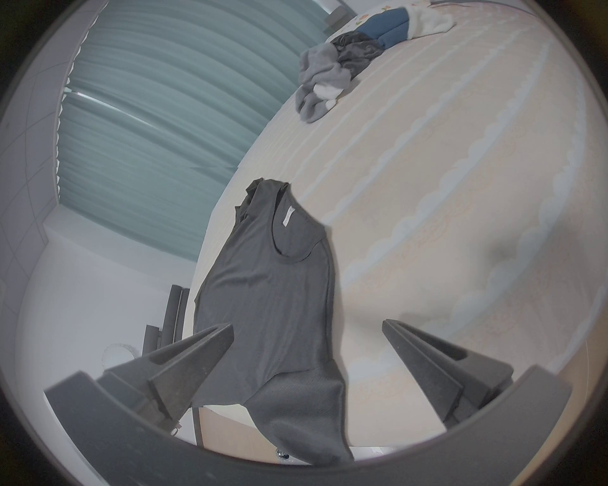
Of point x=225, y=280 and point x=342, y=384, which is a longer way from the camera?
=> point x=225, y=280
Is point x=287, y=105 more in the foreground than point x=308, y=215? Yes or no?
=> no
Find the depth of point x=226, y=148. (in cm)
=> around 135.2 centimeters
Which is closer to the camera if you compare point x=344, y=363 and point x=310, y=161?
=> point x=344, y=363
